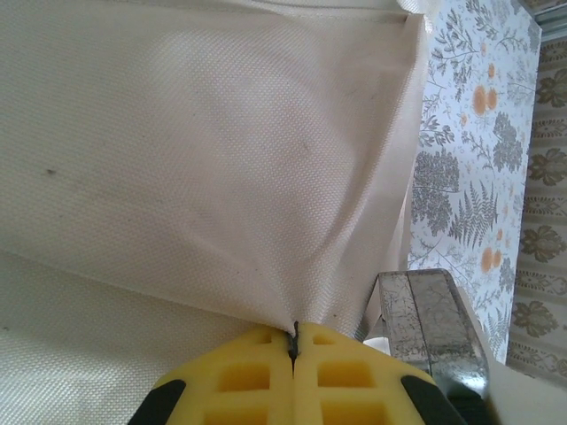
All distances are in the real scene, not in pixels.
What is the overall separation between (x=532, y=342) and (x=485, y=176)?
14.04 inches

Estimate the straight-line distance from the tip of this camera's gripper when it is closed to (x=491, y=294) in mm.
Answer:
571

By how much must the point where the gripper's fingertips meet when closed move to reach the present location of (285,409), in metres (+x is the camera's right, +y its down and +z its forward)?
(-0.002, -0.003, -0.039)

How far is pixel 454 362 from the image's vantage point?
80 millimetres

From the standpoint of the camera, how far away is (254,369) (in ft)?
0.23

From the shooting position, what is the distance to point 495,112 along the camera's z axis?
19.83 inches

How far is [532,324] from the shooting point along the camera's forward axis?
2.070 feet

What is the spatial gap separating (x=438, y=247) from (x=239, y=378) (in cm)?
41.1

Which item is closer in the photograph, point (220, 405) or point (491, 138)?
point (220, 405)

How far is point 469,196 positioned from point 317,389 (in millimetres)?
482

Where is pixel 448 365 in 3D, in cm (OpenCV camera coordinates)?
(3.8, 3.6, 8.0)

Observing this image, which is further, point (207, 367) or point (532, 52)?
point (532, 52)

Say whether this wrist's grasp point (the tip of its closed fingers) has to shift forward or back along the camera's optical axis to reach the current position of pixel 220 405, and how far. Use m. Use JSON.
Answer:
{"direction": "back", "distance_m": 0.036}

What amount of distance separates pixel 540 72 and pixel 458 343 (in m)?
0.76

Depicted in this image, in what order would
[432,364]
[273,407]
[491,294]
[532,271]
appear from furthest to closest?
1. [532,271]
2. [491,294]
3. [432,364]
4. [273,407]

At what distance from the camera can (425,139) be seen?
392 millimetres

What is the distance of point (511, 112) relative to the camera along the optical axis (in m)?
0.54

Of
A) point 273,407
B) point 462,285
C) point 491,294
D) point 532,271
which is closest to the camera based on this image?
point 273,407

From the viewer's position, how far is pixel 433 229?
0.42m

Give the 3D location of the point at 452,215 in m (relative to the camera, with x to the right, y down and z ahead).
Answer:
(0.216, 0.003, 0.447)

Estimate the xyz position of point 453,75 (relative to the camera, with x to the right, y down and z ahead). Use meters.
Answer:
(0.203, -0.168, 0.417)

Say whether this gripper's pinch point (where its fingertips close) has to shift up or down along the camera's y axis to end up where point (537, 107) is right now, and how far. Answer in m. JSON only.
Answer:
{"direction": "up", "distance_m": 0.232}

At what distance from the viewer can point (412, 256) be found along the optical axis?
1.298 feet

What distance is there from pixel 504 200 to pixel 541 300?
0.735ft

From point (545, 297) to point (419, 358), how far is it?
69.6 centimetres

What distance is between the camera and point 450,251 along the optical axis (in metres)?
0.45

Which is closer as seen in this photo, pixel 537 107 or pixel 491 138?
pixel 491 138
